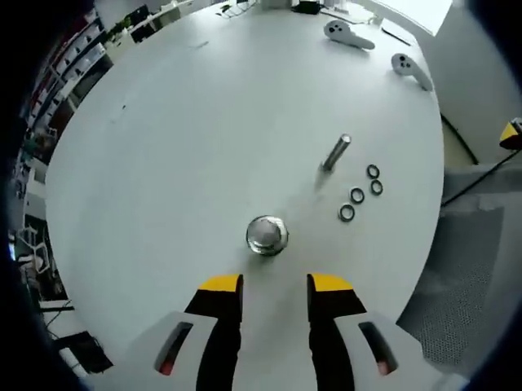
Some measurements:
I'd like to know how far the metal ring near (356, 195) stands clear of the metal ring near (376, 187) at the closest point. 12 mm
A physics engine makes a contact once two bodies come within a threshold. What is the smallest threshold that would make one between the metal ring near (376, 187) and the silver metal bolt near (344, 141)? 51 mm
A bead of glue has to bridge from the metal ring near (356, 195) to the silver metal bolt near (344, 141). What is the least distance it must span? 30 mm
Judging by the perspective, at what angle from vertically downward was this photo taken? 16 degrees
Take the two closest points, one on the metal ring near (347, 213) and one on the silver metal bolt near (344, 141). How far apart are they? 38 mm
